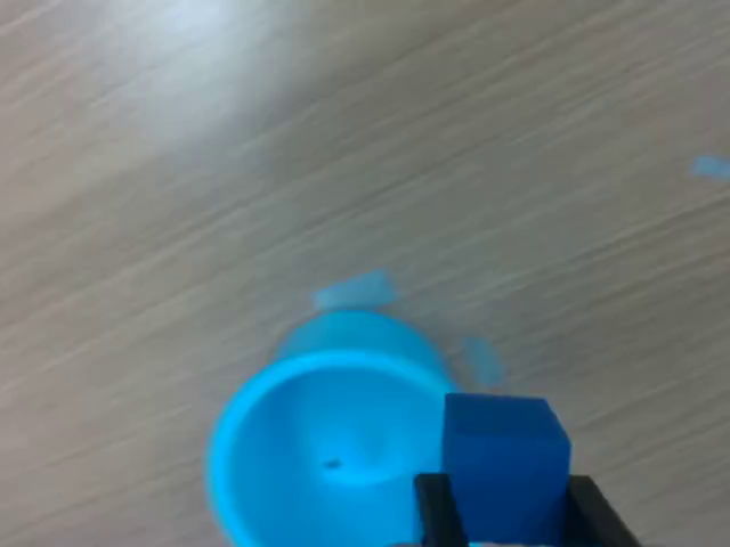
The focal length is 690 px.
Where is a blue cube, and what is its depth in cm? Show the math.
Position in the image: (505, 445)
Endpoints: (442, 466), (568, 473)
Size in the image = √((568 − 442)² + (473 − 466)²) = 126 px
Physical size ≈ 2.7 cm
Depth = focal length × physical size / size in the image = 690 × 2.7 / 126 = 14.8 cm
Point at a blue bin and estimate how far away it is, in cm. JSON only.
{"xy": [323, 441], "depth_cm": 31.5}
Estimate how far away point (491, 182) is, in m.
0.289
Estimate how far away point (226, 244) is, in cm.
30.0
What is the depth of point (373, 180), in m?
0.291
